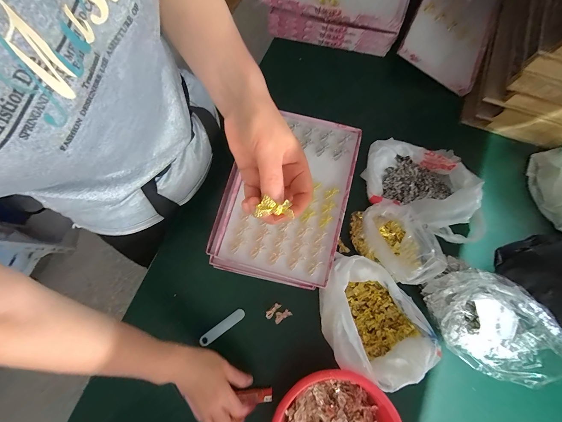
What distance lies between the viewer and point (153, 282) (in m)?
0.468

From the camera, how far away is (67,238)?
1.239 metres

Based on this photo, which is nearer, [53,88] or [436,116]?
[53,88]

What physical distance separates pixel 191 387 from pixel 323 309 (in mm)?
233

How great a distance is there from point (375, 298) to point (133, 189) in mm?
427

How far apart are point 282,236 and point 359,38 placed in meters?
0.483

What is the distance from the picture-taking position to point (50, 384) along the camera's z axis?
1339 mm

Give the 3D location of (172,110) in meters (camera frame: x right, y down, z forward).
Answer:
(-0.135, -0.126, 0.301)

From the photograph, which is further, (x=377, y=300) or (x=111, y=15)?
(x=377, y=300)

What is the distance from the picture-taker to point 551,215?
468mm

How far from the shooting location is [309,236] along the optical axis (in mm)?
418

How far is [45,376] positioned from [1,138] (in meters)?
1.909

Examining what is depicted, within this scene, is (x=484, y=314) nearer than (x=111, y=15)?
No

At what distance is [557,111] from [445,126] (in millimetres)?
174

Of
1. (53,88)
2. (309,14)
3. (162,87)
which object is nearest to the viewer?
(53,88)

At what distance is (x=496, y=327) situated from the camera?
0.410 m

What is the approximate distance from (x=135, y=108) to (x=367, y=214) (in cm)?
37.1

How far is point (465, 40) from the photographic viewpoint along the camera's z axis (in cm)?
56.5

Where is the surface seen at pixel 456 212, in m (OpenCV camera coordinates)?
(0.313, 0.003, 0.429)

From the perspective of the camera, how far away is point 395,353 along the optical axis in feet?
1.263

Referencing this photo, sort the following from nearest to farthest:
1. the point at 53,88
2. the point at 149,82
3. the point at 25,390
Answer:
the point at 53,88 → the point at 149,82 → the point at 25,390

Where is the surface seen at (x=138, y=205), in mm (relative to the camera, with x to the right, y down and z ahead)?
(-216, -9, 365)

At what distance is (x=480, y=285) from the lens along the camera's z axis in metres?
0.397
